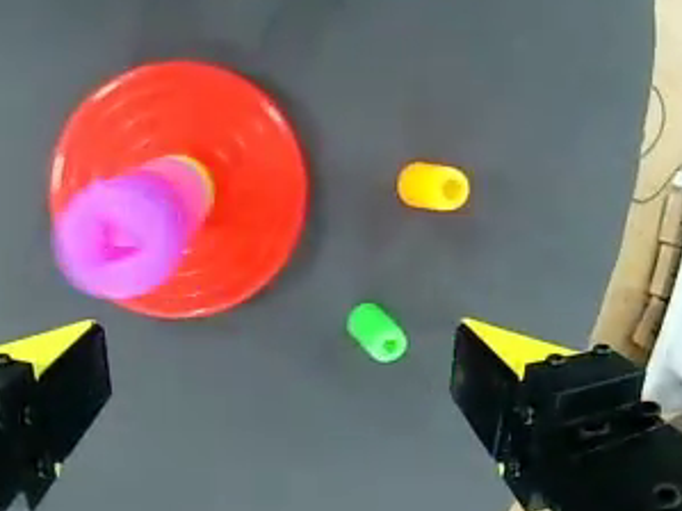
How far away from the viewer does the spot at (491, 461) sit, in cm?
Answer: The depth is 42.4 cm.
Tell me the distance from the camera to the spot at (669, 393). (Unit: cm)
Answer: The spot at (669, 393) sits about 138.1 cm away.
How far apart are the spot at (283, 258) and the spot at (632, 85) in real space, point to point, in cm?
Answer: Looks like 36.2 cm.
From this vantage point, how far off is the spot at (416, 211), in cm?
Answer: Approximately 35.6 cm.
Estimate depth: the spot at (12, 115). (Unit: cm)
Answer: I'd estimate 27.3 cm.
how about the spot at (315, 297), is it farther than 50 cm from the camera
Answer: no
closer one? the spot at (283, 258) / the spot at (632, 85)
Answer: The nearer one is the spot at (283, 258).
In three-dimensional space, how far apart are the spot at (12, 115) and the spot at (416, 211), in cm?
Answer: 30.5 cm
